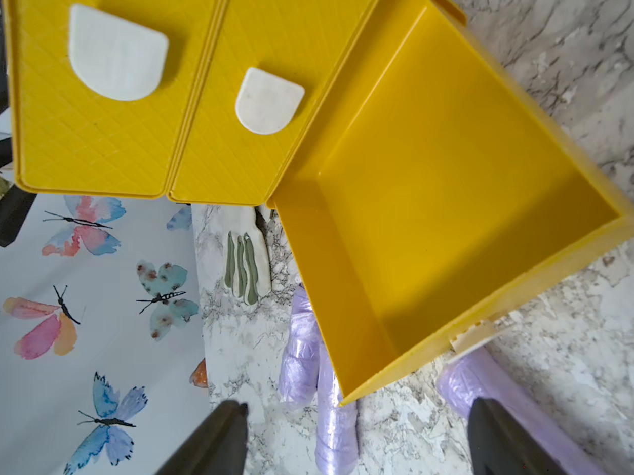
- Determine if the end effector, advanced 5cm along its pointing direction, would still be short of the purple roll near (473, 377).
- yes
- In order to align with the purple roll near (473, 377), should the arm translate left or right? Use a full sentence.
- The purple roll near (473, 377) is positioned to the gripper's right.
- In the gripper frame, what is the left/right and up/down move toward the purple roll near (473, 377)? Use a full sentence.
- Aligning the claw with the purple roll near (473, 377) in the gripper's frame takes 6.9cm right and 6.7cm down.
